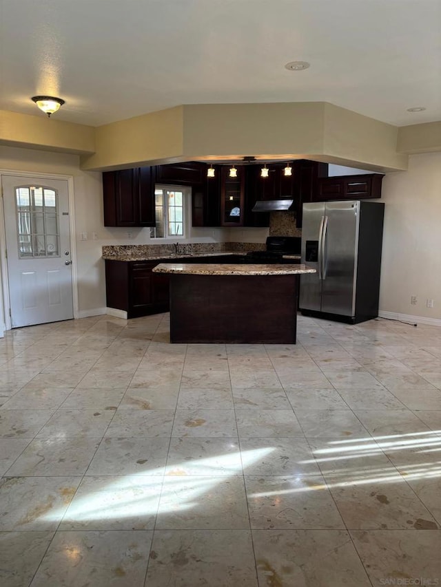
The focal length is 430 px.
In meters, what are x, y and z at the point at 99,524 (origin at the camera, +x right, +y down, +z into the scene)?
(-0.58, 1.10, 2.03)

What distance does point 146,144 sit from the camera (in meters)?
4.98

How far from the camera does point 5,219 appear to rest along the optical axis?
543 centimetres

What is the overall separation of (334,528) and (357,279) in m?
4.36

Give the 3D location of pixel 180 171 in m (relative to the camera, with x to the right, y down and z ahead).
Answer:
(-0.65, -2.01, 6.99)

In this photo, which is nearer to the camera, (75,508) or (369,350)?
(75,508)

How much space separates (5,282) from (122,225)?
1.79 meters

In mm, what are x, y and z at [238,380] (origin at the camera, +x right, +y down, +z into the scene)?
(167, 795, 3904)

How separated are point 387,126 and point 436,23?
286 cm

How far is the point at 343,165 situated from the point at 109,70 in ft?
9.90

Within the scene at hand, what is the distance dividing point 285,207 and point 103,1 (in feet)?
15.8

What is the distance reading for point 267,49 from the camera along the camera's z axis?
3.12 metres

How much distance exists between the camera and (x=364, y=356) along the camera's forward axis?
464 cm

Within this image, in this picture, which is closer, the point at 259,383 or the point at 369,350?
the point at 259,383

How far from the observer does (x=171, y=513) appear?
2.11m

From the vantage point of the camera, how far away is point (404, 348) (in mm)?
4930

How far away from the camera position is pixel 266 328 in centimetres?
505

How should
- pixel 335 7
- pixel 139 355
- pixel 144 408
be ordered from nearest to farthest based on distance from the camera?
pixel 335 7
pixel 144 408
pixel 139 355

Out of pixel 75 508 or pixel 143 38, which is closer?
pixel 75 508

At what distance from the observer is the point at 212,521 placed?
2.05m

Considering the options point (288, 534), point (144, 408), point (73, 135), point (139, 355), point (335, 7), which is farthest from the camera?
point (73, 135)

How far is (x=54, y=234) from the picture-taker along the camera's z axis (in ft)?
19.6

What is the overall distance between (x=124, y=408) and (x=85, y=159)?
402 centimetres
